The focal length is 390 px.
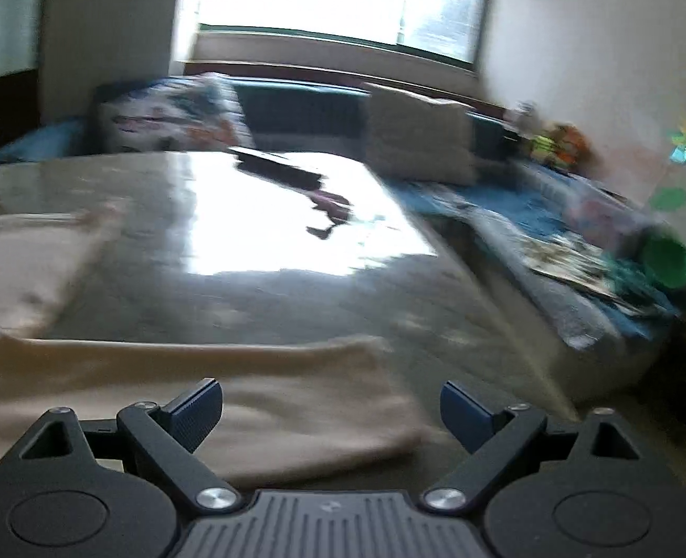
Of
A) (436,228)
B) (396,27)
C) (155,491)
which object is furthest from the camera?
(396,27)

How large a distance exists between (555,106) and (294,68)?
1552 mm

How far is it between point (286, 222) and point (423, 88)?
8.042 ft

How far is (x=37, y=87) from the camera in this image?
4.781 feet

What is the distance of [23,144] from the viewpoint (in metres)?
1.03

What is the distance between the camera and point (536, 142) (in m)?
1.92

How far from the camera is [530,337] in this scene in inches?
46.99

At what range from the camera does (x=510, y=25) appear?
212.7 centimetres

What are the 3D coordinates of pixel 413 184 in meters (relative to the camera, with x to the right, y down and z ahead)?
(0.329, -0.440, 1.768)

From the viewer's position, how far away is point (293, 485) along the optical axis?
0.15m

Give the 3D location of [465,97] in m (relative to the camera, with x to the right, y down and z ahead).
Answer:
(0.846, -1.245, 2.379)

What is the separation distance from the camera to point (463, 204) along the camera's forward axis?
5.325 ft

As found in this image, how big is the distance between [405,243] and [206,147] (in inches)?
51.66

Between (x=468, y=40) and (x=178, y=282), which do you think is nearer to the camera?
(x=178, y=282)

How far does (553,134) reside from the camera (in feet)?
6.03

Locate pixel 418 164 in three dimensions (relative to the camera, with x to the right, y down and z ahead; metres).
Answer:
(0.375, -0.565, 1.850)

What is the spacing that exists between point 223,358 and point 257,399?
29 millimetres

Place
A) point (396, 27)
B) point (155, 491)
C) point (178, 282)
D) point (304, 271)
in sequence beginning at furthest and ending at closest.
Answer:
point (396, 27)
point (304, 271)
point (178, 282)
point (155, 491)

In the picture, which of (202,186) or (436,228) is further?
(436,228)

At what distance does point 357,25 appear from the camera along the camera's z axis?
2.34m

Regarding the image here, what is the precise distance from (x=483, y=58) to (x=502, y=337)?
2.98m

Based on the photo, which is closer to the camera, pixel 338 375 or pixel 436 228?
pixel 338 375

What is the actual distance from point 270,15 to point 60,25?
4.580ft
